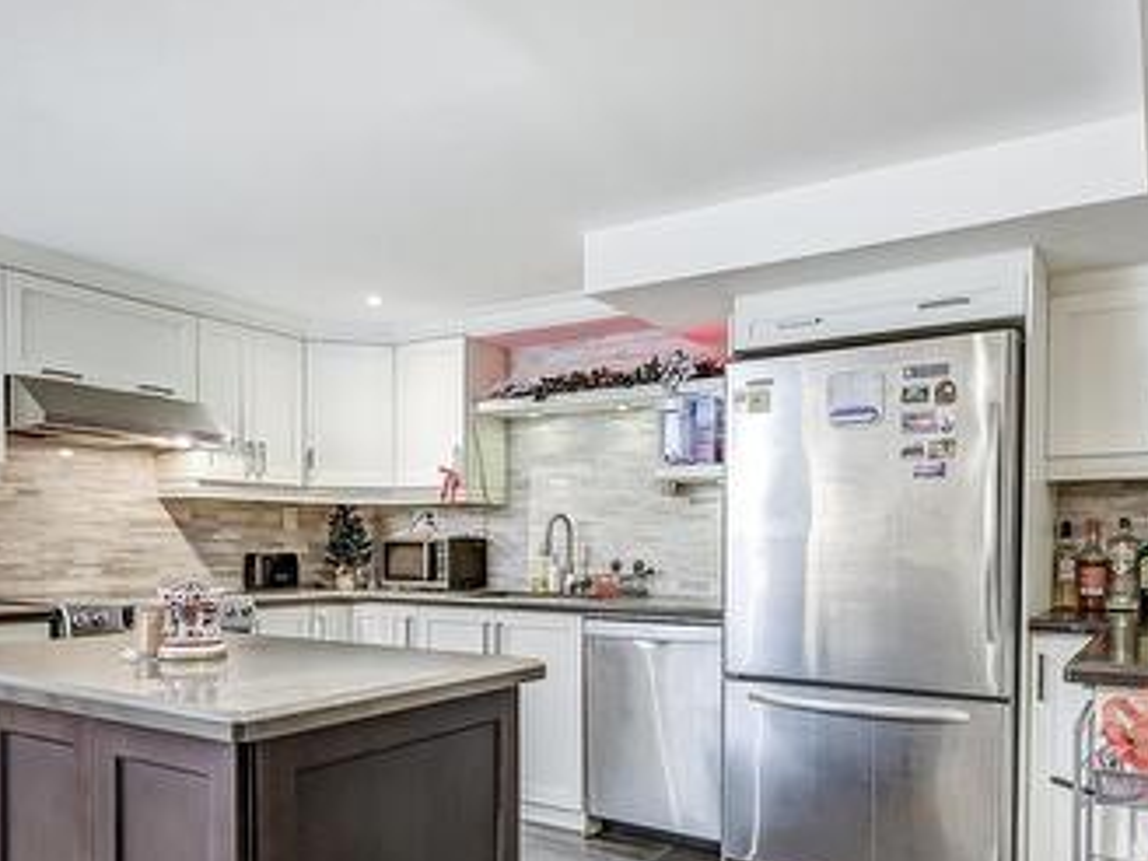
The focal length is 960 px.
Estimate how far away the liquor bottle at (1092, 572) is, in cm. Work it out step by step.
Edges: (1093, 519), (1093, 614)
Actual size ≈ 32.0 cm
Size in the image = 614 − 519 = 95 px
Depth = focal length × actual size / size in the image = 960 × 32.0 / 95 = 323.4 cm
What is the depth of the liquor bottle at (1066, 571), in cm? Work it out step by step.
Edges: (1065, 519), (1065, 612)
Actual size ≈ 31.7 cm
Size in the image = 612 − 519 = 93 px
Depth = focal length × actual size / size in the image = 960 × 31.7 / 93 = 327.2 cm
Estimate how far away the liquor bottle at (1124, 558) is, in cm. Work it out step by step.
Edges: (1123, 516), (1122, 612)
Actual size ≈ 32.5 cm
Size in the image = √((1123 − 1122)² + (612 − 516)²) = 96 px
Depth = focal length × actual size / size in the image = 960 × 32.5 / 96 = 325.0 cm
